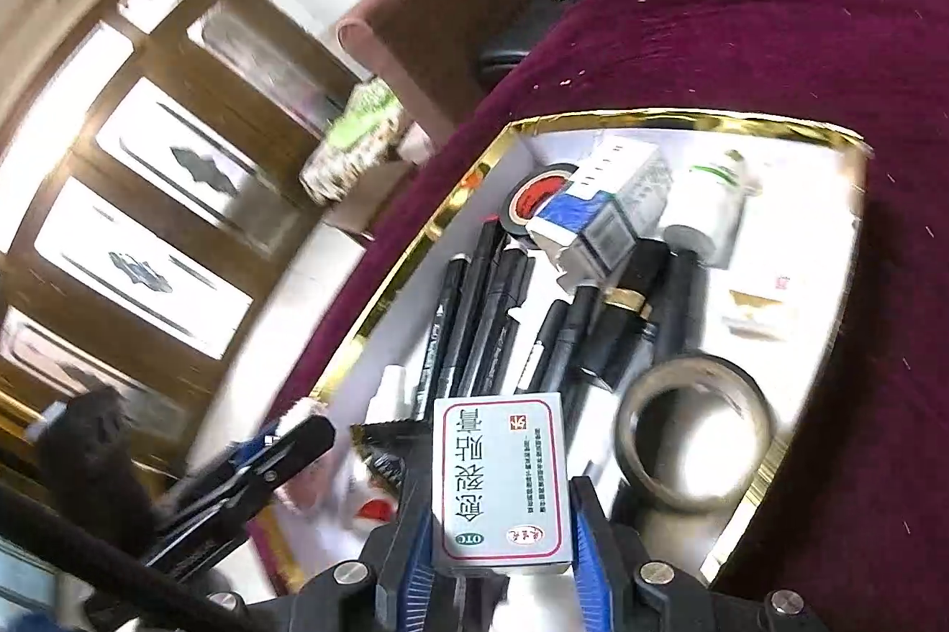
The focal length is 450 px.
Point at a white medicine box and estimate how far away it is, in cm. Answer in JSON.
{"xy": [501, 481], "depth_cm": 10.5}
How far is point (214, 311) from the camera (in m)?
2.475
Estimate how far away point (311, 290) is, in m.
2.288
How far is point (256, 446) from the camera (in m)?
0.204
